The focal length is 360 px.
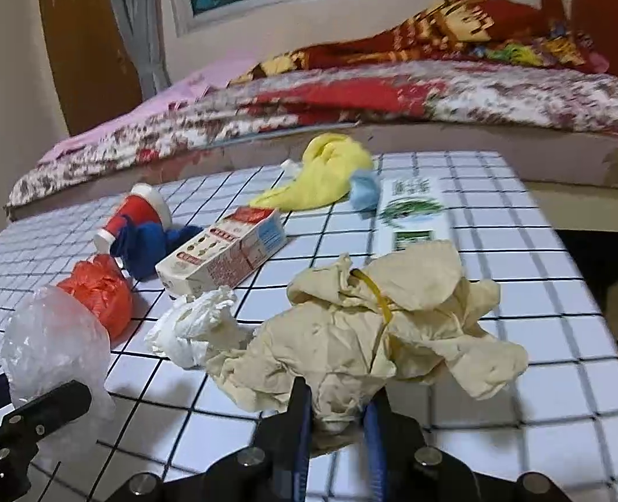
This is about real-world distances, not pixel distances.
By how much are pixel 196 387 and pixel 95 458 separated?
8.7 centimetres

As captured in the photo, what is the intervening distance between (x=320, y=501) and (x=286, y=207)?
300 millimetres

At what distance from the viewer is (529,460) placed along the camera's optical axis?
0.119m

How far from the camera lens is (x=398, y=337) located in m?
0.111

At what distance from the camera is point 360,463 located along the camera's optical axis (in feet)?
0.473

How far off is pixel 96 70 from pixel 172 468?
2657mm

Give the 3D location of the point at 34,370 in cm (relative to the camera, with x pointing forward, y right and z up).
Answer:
(12.0, -12.7, -4.9)

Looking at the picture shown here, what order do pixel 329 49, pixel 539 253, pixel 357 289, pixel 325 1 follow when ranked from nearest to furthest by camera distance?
1. pixel 357 289
2. pixel 539 253
3. pixel 329 49
4. pixel 325 1

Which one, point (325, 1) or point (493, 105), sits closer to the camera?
point (493, 105)

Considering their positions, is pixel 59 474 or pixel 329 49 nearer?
pixel 59 474

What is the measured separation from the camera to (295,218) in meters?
0.371

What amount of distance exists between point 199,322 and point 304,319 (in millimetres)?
99

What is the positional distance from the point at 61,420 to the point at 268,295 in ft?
0.575

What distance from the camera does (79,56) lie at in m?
1.864

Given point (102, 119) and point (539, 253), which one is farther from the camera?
point (102, 119)

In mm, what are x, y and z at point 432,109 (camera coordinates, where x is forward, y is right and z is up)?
(493, 183, 221)

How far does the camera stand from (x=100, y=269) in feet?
0.916

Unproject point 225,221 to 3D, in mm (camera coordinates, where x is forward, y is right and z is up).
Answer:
(321, -76, 28)

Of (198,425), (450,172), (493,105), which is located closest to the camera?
(198,425)

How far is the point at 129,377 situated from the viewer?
0.224 metres

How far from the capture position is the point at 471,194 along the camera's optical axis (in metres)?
0.345

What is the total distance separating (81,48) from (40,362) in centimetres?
272.1

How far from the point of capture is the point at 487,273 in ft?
0.781
